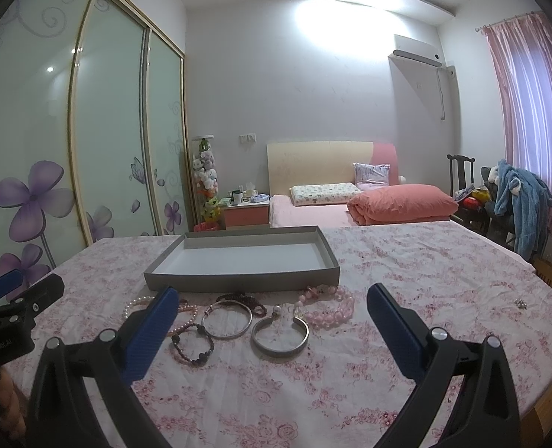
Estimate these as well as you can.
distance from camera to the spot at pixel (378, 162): 2.3 metres
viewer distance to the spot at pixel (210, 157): 2.2 metres
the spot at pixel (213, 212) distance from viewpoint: 2.3 metres
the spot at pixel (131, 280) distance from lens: 0.4 metres
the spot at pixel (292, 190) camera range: 2.2 metres
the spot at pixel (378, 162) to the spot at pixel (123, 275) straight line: 2.6 metres
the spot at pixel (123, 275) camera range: 0.4 metres
